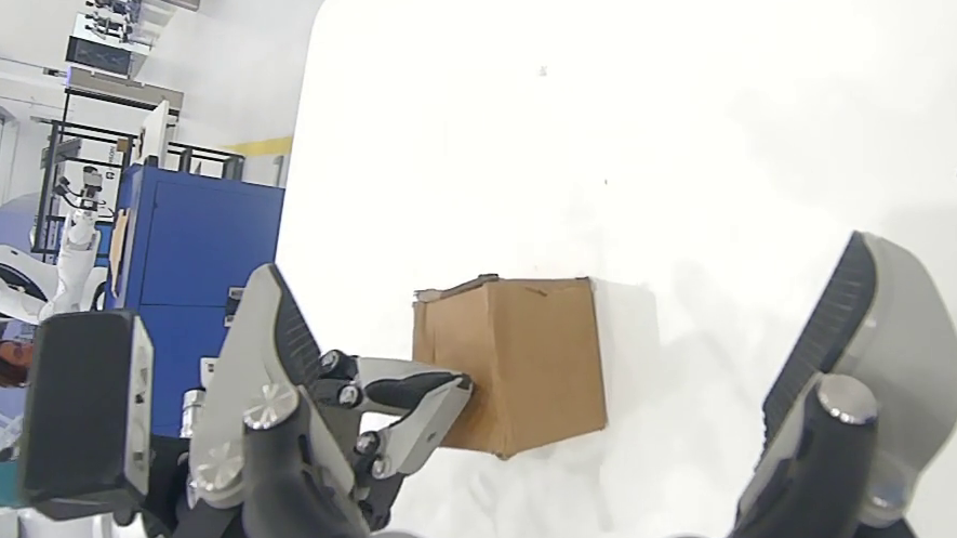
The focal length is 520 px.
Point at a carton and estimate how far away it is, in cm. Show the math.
Position in the image: (517, 365)
Edge pixels: (499, 277), (516, 453)
Apparent size = sqrt((516 - 499)**2 + (453 - 277)**2) = 177 px
Real size ~ 8.7 cm
Depth = focal length * real size / apparent size = 520 * 8.7 / 177 = 25.6 cm
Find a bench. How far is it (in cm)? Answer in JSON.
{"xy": [744, 13], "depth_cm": 26.2}
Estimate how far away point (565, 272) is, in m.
0.327
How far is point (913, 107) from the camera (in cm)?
20.4
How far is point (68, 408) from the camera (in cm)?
18.0
